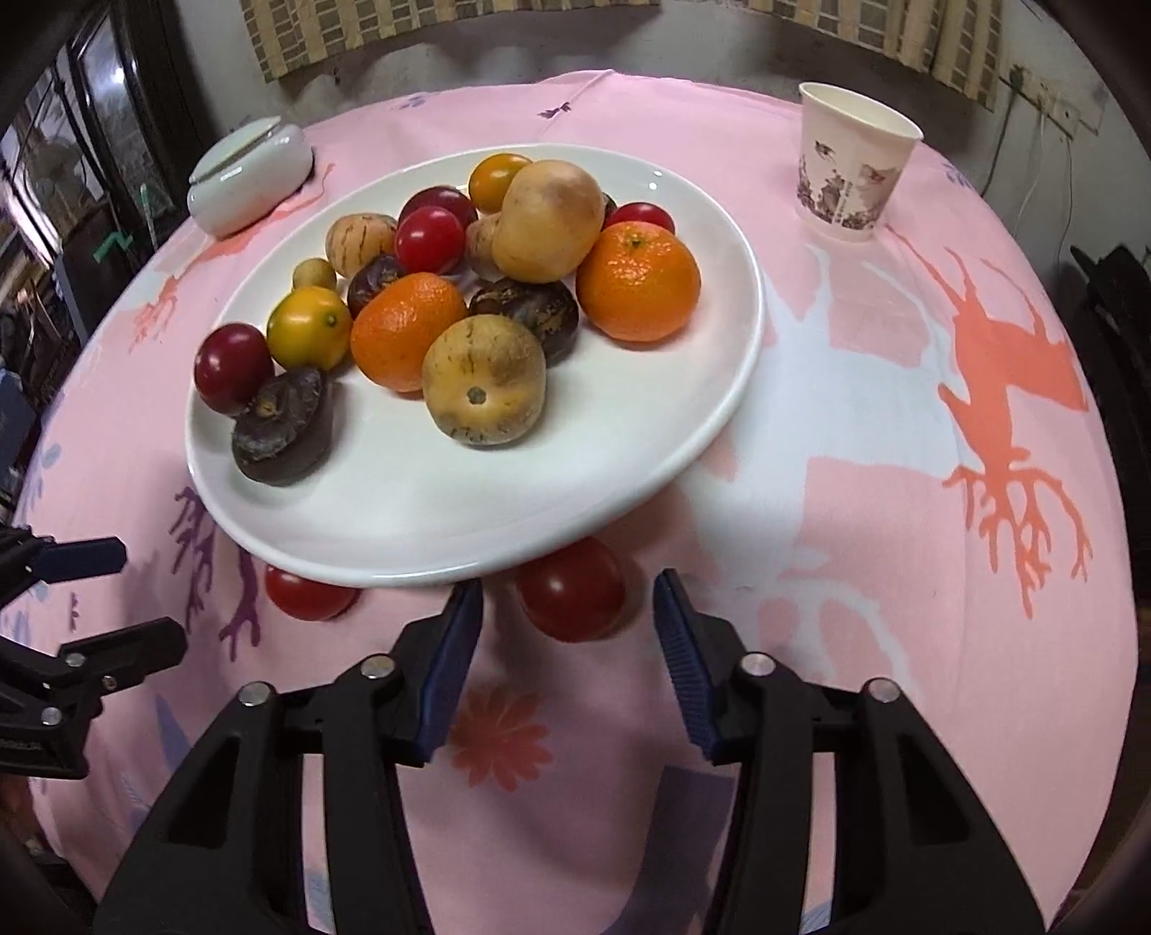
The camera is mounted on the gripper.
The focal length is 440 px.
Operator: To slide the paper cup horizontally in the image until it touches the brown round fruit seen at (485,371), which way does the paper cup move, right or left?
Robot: Left.
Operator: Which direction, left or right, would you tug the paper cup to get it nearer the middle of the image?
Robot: Left.
